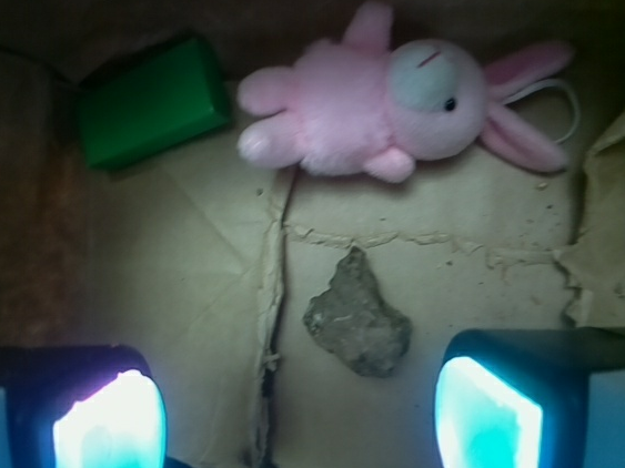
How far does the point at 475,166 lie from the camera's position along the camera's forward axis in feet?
0.45

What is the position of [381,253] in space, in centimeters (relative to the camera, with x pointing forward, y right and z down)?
(14.3, 2.6, 0.7)

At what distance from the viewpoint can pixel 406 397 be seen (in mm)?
139

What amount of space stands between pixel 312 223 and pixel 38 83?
115mm

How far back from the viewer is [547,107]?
0.13 meters

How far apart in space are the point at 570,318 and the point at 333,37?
133mm

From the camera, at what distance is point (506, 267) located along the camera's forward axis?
136mm

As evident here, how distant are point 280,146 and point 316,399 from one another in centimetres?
9.8

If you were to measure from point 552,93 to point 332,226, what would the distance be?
0.09 meters

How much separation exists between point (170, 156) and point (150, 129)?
1.9 centimetres

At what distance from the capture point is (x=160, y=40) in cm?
13.4

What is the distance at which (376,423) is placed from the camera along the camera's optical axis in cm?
14.0

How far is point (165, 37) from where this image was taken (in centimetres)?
13.4

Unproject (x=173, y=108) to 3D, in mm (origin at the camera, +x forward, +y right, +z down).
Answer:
(131, -51, -47)

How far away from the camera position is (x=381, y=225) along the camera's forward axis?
14.3cm

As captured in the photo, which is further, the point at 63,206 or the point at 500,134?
the point at 63,206

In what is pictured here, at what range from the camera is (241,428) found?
12.8 cm

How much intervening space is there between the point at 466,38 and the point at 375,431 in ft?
0.49

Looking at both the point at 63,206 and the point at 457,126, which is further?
the point at 63,206

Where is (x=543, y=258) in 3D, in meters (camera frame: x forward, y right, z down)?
(0.133, 0.083, 0.009)

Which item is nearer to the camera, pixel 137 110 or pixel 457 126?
pixel 457 126
